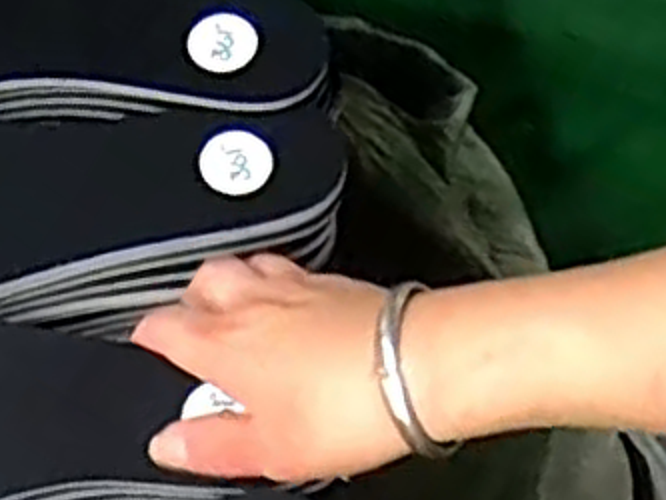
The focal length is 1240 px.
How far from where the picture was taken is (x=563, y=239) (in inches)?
63.58

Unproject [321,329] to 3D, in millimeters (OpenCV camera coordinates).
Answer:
(-4, 25, 390)

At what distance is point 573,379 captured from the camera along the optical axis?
0.351 metres

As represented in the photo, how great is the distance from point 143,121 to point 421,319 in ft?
0.542

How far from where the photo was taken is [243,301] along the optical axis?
415 millimetres

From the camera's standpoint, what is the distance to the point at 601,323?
1.136 feet

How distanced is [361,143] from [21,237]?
1.510 ft

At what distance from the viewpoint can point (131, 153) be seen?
0.478 m

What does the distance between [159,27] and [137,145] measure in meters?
0.056

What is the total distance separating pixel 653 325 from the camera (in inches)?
13.51

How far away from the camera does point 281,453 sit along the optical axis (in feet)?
1.268

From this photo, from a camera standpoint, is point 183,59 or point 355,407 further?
point 183,59

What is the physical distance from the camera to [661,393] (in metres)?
0.348

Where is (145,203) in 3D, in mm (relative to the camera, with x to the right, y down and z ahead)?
(-72, -18, 474)

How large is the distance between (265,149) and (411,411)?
15.2 centimetres

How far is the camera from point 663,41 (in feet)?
5.300

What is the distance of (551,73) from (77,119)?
1169 millimetres

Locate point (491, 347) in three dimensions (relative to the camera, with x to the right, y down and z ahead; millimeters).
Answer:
(45, 28, 354)

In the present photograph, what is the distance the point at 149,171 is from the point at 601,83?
3.862ft

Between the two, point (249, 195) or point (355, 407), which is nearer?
point (355, 407)
